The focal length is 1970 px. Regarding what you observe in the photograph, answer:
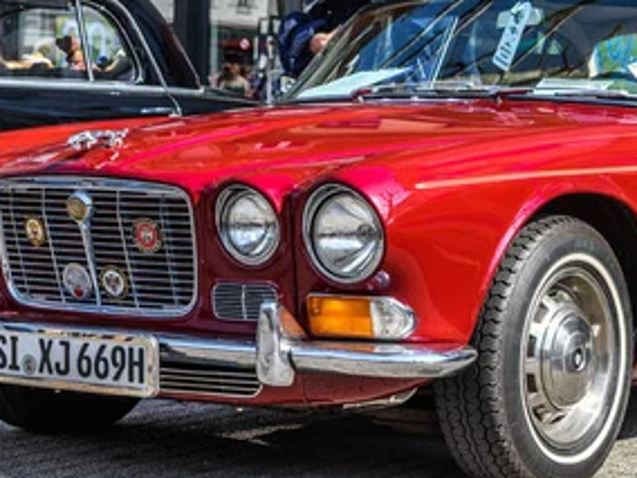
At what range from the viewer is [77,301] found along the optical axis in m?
5.69

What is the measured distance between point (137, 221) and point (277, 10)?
15.1m

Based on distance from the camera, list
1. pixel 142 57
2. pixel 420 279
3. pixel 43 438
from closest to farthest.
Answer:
pixel 420 279, pixel 43 438, pixel 142 57

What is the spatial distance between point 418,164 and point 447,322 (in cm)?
42

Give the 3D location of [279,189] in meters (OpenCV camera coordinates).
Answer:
(-0.10, -0.13, 5.13)

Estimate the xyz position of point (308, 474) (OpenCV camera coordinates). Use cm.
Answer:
(-3, 70, 589)

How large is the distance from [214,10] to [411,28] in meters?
14.3

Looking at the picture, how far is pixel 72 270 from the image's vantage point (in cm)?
566

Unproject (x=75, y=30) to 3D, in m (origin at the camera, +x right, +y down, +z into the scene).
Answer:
(-1.15, -0.99, 9.45)

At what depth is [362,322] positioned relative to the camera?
16.7ft

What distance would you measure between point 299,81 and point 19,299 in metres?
1.65

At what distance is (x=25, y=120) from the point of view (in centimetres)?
899

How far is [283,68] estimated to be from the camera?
34.1 feet

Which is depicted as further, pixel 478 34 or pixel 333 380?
pixel 478 34

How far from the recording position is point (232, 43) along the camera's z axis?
20.8m

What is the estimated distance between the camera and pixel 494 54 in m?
6.52

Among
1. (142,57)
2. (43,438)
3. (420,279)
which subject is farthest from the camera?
(142,57)

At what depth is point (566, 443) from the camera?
18.3 ft

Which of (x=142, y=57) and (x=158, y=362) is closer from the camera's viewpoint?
(x=158, y=362)

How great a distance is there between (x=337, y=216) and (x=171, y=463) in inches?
53.0

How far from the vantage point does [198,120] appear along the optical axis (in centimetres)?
624

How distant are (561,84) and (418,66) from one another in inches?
22.4

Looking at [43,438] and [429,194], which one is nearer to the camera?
[429,194]
